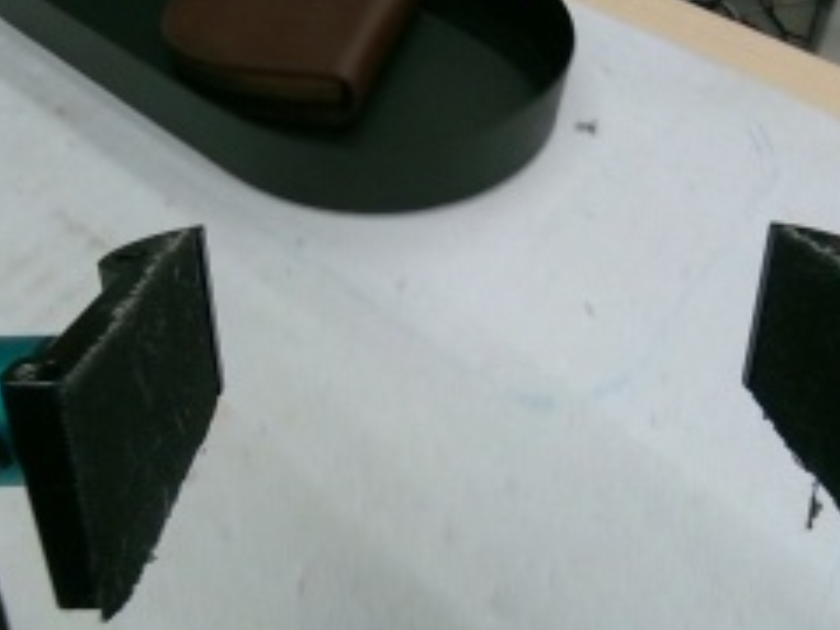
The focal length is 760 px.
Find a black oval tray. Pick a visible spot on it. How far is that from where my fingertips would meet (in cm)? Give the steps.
Where the fingertips would meet: pixel (482, 358), depth ≈ 11.2 cm
Black oval tray: pixel (453, 159), depth ≈ 25.1 cm
Forward = object depth - fingertip depth = 25.1 - 11.2 = 13.9 cm
Right of the fingertips ≈ 0.1 cm
Down from the fingertips ≈ -5.8 cm
Total distance = sqrt(forward^2 + right^2 + down^2) = sqrt(13.9^2 + 0.1^2 + (-5.8)^2) = 15.1 cm
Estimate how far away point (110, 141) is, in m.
0.280
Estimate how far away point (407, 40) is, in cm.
32.7
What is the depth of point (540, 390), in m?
0.222
